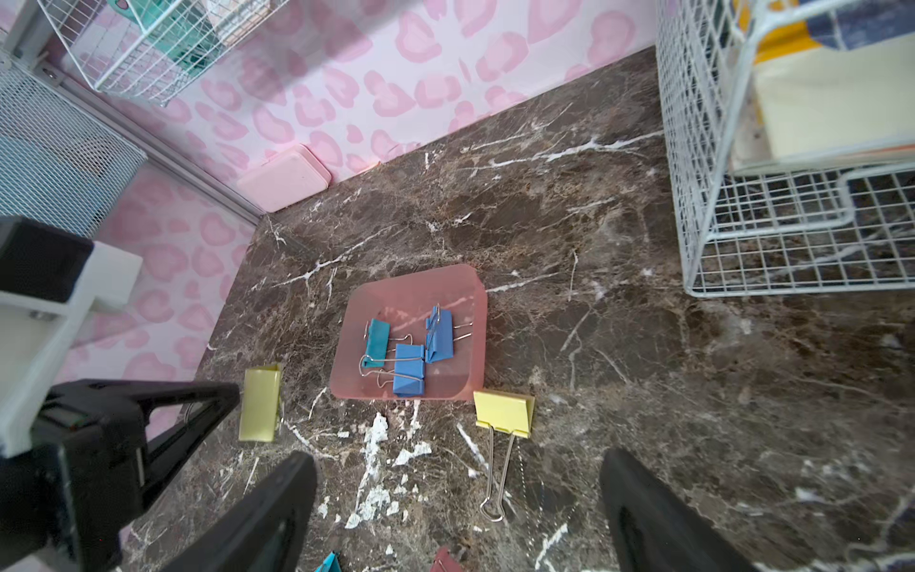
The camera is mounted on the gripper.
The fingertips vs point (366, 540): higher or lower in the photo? Higher.
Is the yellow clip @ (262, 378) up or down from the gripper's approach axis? down
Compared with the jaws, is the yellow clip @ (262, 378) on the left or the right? left
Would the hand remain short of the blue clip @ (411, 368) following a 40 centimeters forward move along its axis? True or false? False.
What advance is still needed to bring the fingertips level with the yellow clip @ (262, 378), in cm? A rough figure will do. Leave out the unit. 13
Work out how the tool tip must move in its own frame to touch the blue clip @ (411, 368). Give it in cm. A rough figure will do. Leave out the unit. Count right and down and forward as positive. -5, 14, 21
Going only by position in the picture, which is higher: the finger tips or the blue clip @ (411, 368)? The blue clip @ (411, 368).
